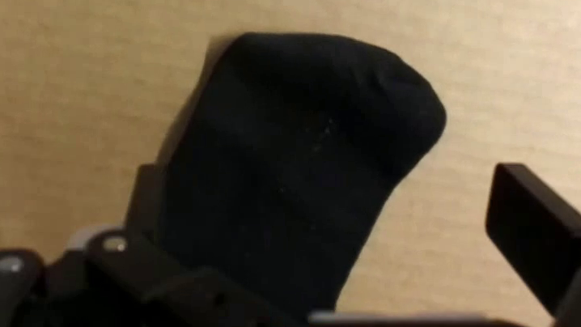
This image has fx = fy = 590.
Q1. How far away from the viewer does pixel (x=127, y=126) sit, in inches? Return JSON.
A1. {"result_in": 8.1}

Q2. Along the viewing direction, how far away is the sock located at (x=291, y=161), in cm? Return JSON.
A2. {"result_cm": 21.1}

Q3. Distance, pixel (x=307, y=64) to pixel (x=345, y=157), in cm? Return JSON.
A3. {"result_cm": 3.7}

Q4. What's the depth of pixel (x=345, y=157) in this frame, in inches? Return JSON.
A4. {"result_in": 8.5}

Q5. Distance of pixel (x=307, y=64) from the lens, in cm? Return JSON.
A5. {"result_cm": 20.4}

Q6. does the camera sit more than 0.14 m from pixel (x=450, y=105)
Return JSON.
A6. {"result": true}

